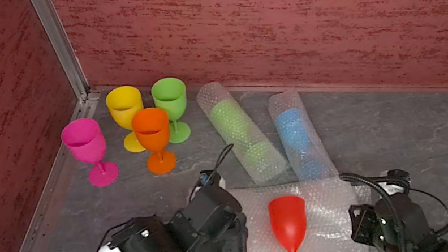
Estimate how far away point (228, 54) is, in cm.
115.2
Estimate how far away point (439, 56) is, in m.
1.171
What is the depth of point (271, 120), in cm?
112.8
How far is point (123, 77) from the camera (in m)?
1.239
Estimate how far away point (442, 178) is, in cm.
104.5
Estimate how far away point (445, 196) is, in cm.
101.8
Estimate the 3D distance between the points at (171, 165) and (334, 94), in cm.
52.3
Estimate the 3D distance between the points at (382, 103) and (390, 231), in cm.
64.9
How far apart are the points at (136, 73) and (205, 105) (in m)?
0.269
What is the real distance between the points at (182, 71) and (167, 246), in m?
0.773
